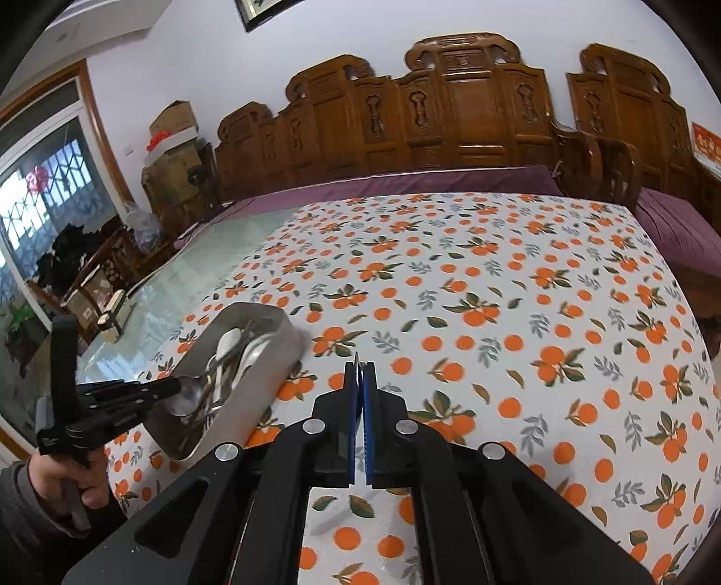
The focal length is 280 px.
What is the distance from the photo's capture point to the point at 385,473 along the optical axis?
0.066m

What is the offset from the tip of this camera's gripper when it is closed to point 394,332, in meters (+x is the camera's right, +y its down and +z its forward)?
(0.040, -0.004, 0.183)

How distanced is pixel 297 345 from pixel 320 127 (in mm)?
1373

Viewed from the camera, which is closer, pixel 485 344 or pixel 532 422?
pixel 532 422

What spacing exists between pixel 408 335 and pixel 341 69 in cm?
140.6

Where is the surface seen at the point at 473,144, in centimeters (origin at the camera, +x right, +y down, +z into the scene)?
(49.1, -68.3, 97.2)

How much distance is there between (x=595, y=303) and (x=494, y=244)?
0.184m

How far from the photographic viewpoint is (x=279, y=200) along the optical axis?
1.374 metres

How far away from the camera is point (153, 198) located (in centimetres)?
157.3

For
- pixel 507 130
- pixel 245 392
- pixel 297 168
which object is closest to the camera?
pixel 245 392

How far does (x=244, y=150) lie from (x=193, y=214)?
1.892 feet

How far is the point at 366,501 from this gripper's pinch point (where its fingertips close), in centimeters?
13.2

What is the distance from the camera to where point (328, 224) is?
0.601 meters

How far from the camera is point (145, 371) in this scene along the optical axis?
1.257 feet

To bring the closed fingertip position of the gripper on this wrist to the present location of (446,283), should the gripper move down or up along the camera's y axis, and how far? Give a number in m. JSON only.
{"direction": "up", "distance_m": 0.063}

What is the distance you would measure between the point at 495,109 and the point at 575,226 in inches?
33.43

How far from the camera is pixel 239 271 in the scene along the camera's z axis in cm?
55.8

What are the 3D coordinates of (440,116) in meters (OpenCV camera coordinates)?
(0.360, -0.822, 0.976)

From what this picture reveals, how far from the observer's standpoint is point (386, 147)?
116.3 cm

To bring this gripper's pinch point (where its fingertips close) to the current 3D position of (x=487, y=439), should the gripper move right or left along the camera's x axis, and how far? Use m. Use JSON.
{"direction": "right", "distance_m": 0.105}

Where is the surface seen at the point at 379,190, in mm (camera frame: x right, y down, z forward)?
(82, -448, 1029)

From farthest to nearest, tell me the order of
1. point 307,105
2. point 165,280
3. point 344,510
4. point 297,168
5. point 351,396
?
point 297,168, point 307,105, point 165,280, point 344,510, point 351,396

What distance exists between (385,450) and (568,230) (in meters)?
0.486

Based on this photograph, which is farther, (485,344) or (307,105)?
(307,105)

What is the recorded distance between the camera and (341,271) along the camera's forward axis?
1.439 ft

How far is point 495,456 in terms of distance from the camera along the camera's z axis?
0.063 m

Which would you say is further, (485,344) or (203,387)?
(203,387)
